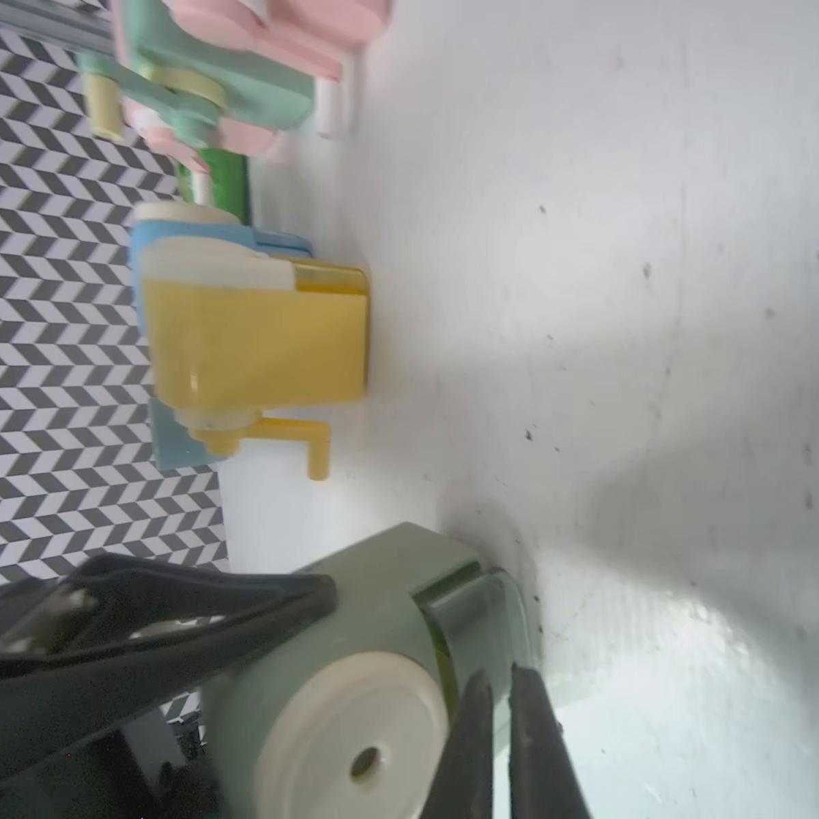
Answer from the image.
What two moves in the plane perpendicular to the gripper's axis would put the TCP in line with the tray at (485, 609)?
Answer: 2 mm to the right, 20 mm down.
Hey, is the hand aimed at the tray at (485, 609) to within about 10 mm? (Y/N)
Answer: N.
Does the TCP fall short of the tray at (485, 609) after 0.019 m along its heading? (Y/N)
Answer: Y.
